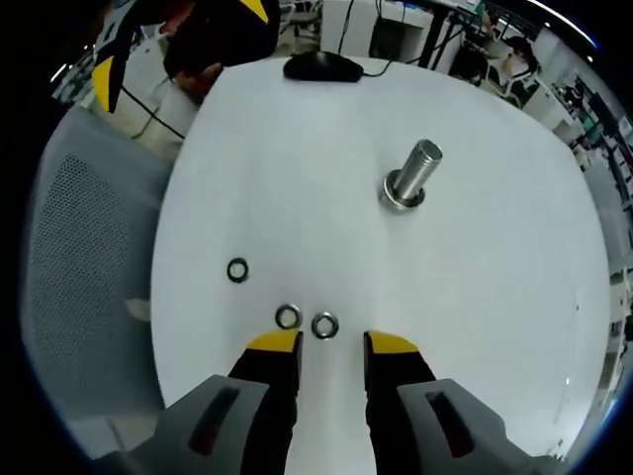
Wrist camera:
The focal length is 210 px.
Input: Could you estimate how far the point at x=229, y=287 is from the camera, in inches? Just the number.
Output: 5.8
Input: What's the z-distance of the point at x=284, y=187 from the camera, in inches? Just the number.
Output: 6.8
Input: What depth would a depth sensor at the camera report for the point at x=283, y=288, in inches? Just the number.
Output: 5.8
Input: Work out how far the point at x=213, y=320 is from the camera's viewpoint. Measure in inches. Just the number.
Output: 5.4
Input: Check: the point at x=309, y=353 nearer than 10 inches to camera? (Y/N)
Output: Y
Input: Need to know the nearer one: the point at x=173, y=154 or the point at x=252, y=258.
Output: point at x=252, y=258
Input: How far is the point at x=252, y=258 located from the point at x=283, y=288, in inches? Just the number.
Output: 1.3
